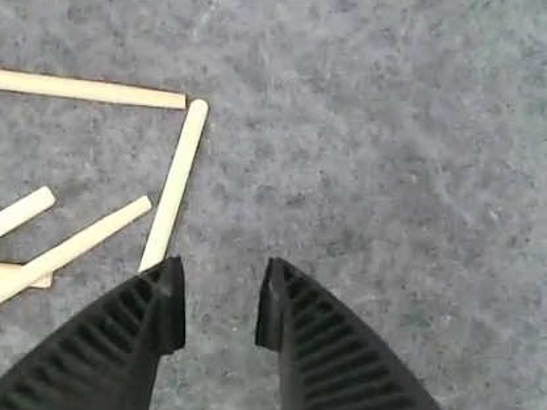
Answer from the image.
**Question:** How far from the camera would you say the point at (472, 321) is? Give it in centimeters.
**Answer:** About 18.6 centimeters

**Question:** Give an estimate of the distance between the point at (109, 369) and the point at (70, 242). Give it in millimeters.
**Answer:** About 75 millimeters

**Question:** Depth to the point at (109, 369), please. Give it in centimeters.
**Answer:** About 9.6 centimeters

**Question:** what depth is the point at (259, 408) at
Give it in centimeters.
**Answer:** About 16.8 centimeters

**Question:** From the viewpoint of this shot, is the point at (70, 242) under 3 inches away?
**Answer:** No

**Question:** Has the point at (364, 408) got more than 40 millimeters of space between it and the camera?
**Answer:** Yes

